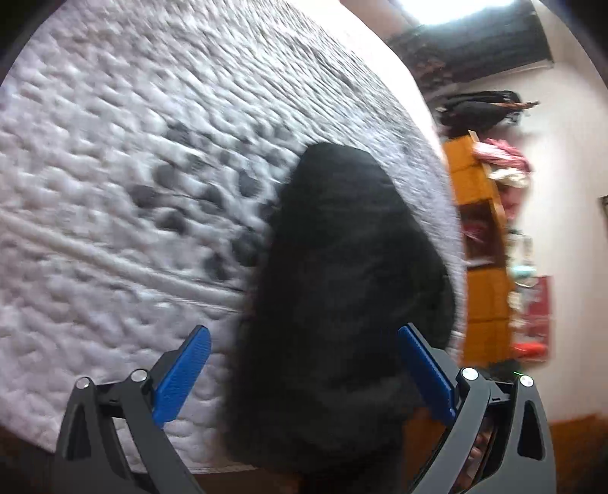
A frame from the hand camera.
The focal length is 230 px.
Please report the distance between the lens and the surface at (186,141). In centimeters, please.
Approximately 14.4 cm

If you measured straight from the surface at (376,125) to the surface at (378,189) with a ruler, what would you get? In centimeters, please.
Approximately 27.9 cm

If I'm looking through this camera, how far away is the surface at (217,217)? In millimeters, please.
Approximately 160 mm

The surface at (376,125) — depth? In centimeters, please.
Approximately 36.2 cm

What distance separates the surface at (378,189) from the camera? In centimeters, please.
Approximately 17.1 cm

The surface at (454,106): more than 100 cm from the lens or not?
Yes

